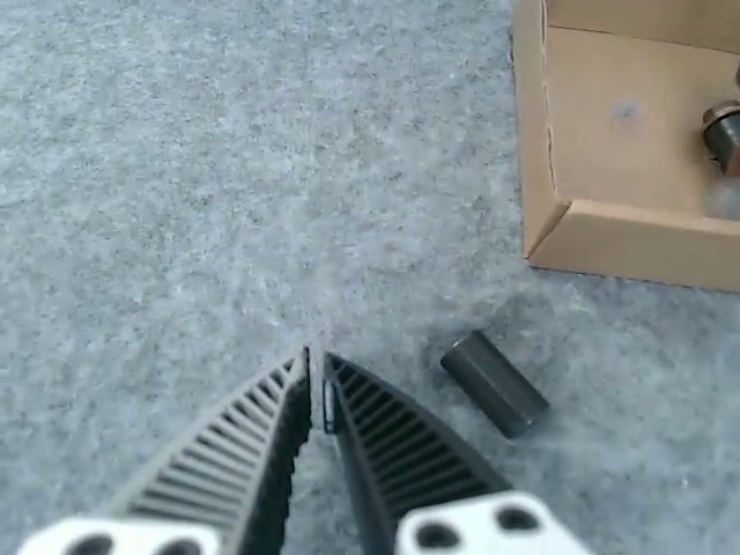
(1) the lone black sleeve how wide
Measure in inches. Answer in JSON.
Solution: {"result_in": 0.7}
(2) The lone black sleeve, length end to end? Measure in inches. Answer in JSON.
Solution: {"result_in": 1.3}
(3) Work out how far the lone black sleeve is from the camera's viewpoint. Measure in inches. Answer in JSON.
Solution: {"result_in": 6.4}
